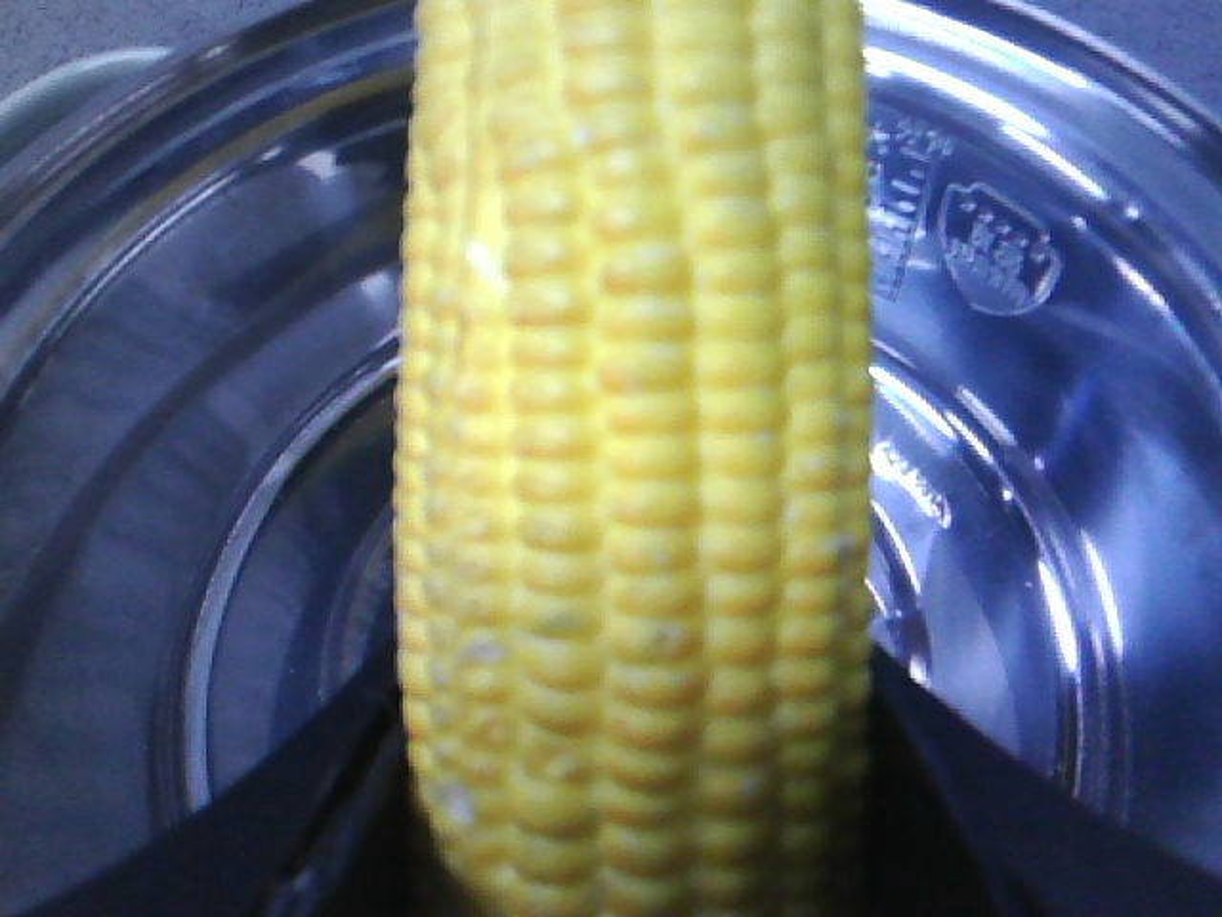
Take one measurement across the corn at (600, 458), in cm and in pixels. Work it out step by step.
Real span ≈ 4.1 cm
Endpoints: (396, 458), (865, 458)
Span in the image = 865 − 396 = 469 px
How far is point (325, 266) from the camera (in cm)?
20.9
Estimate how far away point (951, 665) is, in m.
0.205
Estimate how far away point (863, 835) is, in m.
0.070
